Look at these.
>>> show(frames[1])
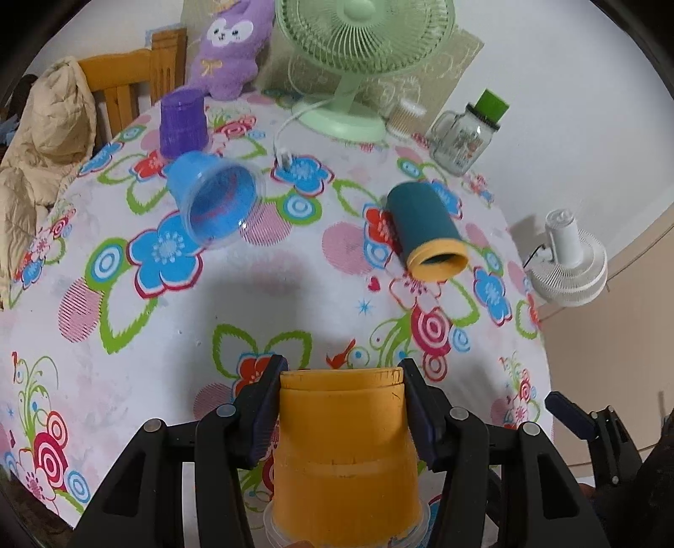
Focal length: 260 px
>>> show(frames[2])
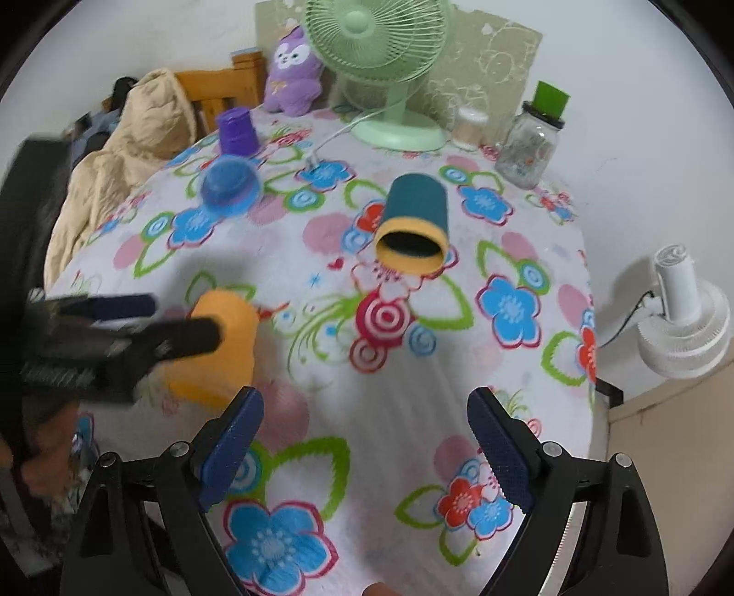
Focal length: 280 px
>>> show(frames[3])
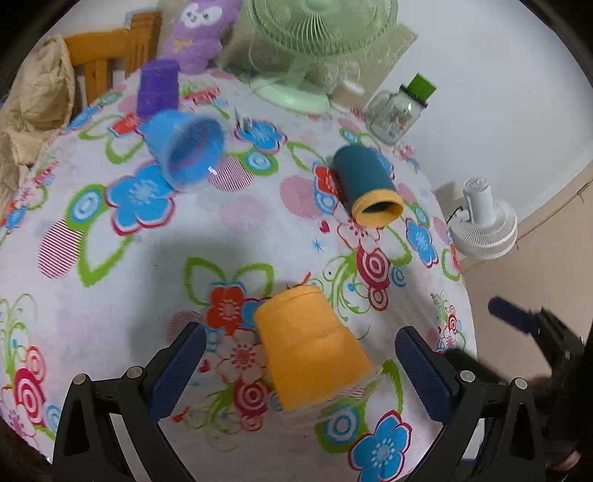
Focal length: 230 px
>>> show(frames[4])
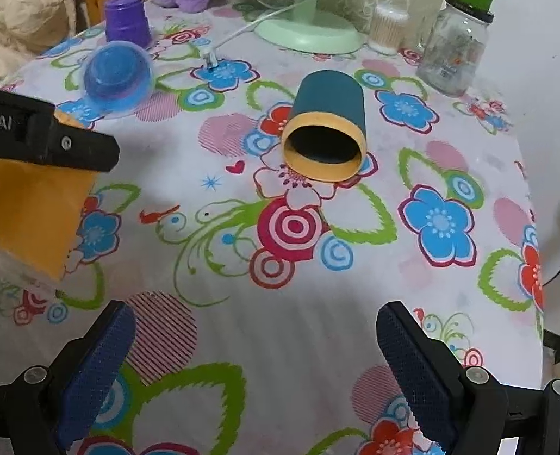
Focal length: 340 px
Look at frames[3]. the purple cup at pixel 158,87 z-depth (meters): 0.182
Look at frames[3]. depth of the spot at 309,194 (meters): 0.261
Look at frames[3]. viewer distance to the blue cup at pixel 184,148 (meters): 0.211
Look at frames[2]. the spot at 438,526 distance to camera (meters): 0.159
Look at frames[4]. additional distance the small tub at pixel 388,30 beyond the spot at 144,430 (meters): 0.287
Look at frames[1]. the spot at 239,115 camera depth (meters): 0.319
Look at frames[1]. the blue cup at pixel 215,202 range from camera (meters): 0.222
